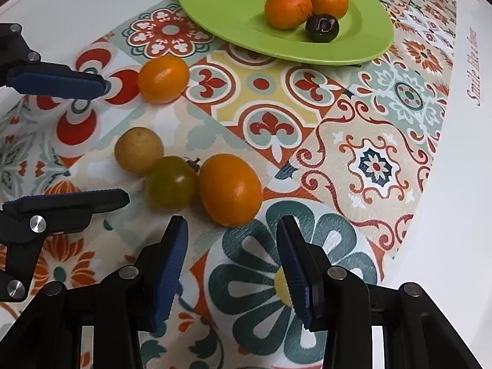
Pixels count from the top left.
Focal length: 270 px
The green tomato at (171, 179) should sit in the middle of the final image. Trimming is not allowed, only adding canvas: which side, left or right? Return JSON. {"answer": "left"}
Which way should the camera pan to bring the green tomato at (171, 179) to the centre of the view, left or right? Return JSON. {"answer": "left"}
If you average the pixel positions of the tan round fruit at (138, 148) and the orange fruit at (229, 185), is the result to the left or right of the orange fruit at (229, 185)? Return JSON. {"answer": "left"}
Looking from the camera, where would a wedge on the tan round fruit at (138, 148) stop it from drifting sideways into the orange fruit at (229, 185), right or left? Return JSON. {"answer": "right"}
